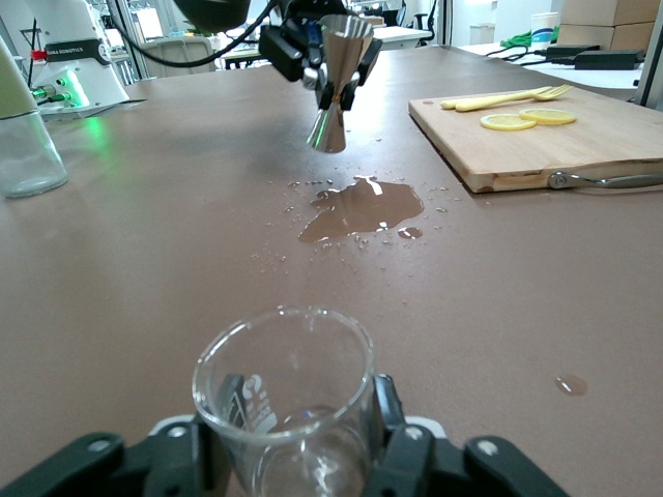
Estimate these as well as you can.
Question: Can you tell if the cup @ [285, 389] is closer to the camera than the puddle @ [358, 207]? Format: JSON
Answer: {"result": true}

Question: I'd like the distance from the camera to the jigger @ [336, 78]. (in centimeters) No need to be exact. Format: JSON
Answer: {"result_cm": 34}

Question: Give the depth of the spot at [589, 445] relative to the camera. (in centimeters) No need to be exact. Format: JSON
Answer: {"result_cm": 14}

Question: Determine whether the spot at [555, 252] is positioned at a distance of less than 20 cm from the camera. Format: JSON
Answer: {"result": false}

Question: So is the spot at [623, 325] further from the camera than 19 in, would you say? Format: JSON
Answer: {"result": false}

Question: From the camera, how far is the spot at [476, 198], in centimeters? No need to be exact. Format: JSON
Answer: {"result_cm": 33}

